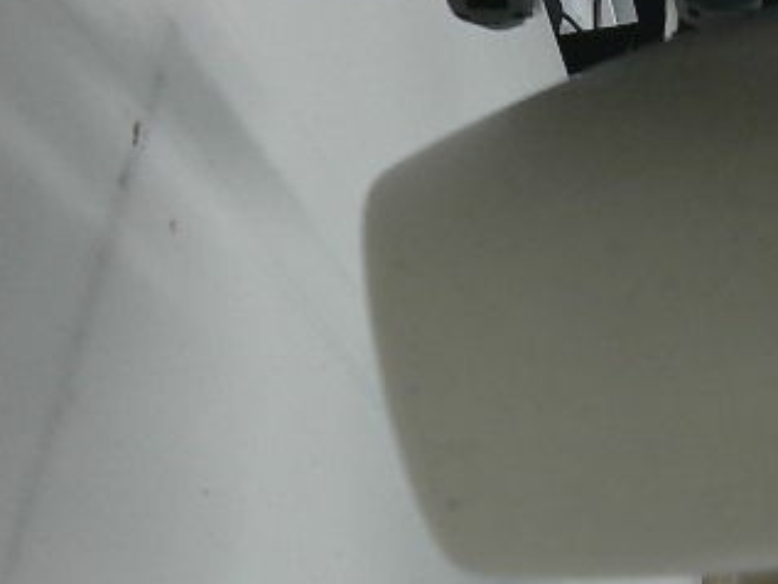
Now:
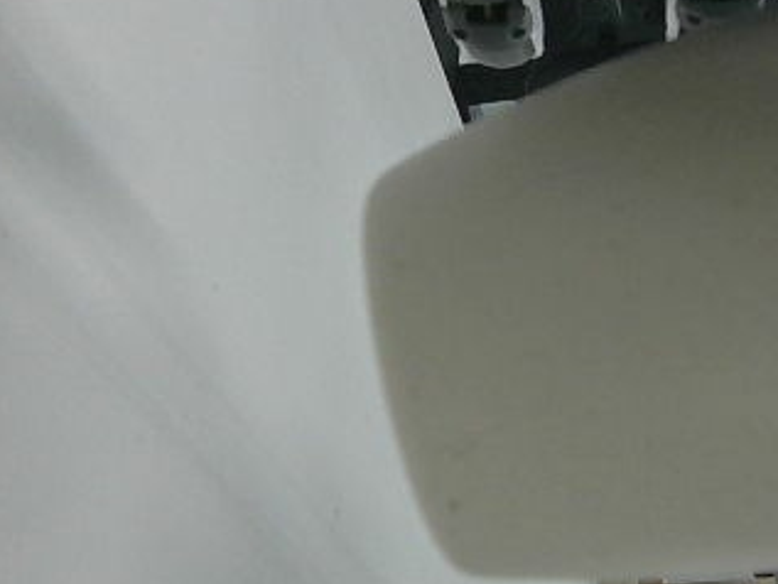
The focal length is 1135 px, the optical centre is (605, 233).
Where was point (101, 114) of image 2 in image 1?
[279, 61]
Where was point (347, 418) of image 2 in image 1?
hidden
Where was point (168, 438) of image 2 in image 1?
[344, 377]
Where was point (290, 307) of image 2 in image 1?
hidden
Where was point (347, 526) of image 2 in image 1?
hidden
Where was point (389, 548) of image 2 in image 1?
hidden
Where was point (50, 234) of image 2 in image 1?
[243, 173]
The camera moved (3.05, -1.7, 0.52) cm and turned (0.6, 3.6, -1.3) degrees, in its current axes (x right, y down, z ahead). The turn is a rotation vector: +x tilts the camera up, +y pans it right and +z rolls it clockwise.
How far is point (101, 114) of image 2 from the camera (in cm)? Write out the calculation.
Match in image 1: (279, 61)
Lens distortion: small
Without the rotation = (279, 61) rotated by (-0.6, -3.6, 1.3) degrees = (205, 61)
Shift in x = 205 - 101 = 104 px
Pixels from centre = 205 - 605 = -400 px
Depth = (focal length · move right - pixels from centre · move ahead) / shift = (1135 · 3.05 - (-400) · 0.52) / 104 = (3461.75 - (-208)) / 104 = 3669.75 / 104 = 35.3 cm
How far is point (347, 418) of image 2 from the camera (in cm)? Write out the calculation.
Match in image 1: hidden, so can't triangulate
Depth by eye ≈ 54.6 cm
